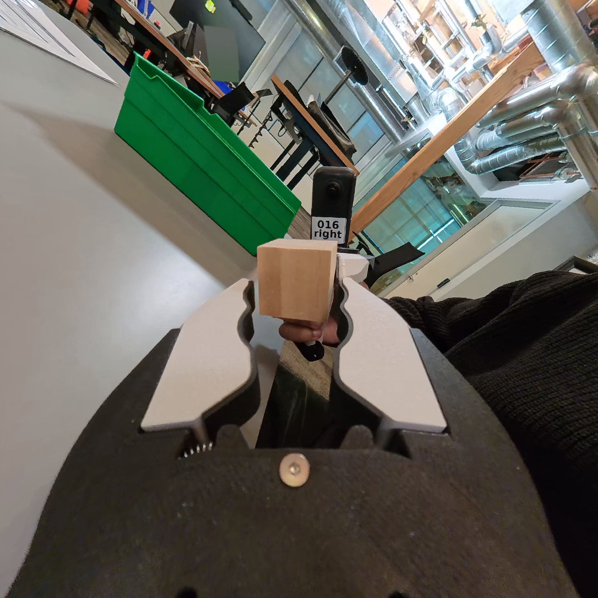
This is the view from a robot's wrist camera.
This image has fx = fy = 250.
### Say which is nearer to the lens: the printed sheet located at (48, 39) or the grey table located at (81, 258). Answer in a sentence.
I'd say the grey table.

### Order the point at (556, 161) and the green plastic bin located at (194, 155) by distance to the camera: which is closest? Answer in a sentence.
The green plastic bin located at (194, 155) is the nearer one.

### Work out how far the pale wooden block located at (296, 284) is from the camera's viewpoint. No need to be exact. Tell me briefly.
Depth: 5 inches.

